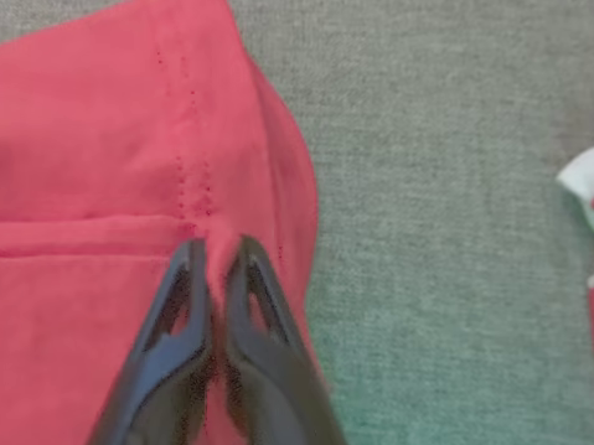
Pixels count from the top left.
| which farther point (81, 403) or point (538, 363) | point (538, 363) |
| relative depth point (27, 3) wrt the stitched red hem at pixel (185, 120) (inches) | 1.5 |
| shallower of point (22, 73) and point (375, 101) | point (22, 73) |
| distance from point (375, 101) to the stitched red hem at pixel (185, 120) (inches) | 2.0 |
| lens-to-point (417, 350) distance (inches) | 4.9 |
